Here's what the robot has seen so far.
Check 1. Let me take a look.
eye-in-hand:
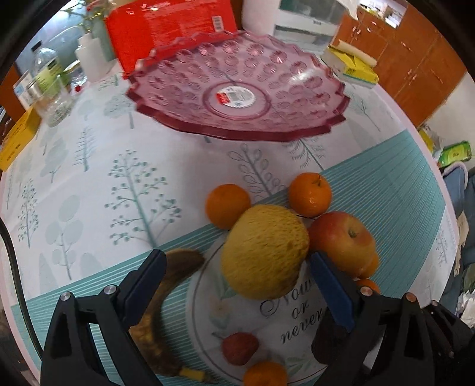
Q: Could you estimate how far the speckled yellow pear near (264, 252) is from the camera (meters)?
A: Estimated at 0.105 m.
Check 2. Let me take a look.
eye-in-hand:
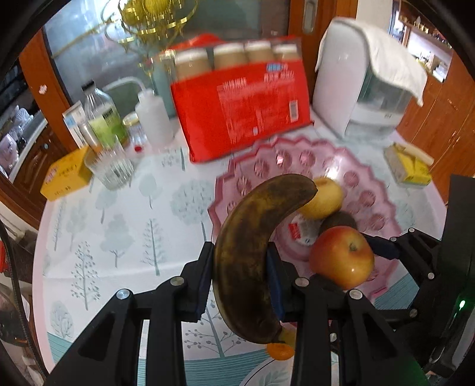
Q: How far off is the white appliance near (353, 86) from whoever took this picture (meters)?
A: I'd say 0.249 m.
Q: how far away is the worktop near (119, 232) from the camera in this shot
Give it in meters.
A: 0.270 m.
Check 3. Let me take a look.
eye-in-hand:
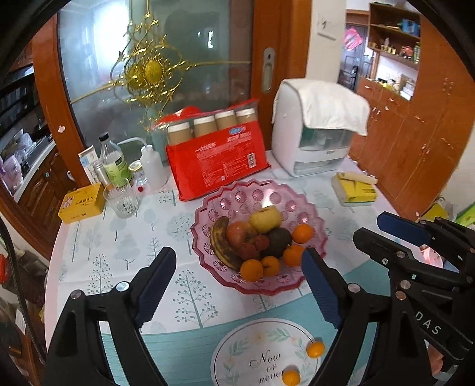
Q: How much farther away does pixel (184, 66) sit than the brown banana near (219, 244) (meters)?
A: About 0.076 m.
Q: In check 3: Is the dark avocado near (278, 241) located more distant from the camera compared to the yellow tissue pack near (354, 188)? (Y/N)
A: N
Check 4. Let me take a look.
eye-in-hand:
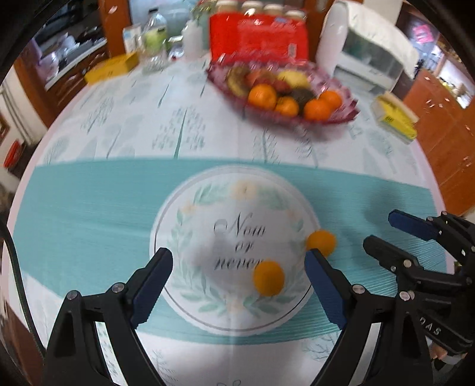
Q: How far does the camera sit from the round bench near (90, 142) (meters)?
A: The camera is 0.256 m from the round bench near (90, 142).
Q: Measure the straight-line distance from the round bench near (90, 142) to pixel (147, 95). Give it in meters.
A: Estimated: 0.160 m.
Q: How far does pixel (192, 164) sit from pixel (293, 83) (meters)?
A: Best guess: 0.233 m.
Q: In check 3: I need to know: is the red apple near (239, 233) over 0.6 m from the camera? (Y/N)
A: N
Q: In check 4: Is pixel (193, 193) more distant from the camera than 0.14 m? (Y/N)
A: Y
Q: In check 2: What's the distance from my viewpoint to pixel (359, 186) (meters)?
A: About 0.255 m from the camera.
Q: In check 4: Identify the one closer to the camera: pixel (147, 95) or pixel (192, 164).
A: I'd say pixel (192, 164).
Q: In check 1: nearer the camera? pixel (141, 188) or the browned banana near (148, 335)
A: The nearer one is the browned banana near (148, 335).
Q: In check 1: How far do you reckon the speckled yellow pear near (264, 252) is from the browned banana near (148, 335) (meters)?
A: Close to 0.134 m.
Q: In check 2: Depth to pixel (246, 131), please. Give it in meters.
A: I'd estimate 0.309 m.
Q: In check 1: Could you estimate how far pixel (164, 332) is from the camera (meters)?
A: It's 0.131 m away.
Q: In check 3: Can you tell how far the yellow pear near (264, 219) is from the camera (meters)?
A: 0.376 m or so.
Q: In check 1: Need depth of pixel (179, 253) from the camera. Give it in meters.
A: About 0.140 m from the camera.
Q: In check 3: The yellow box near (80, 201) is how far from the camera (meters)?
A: The yellow box near (80, 201) sits about 0.422 m away.
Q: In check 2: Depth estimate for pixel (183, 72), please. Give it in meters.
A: 0.221 m from the camera.
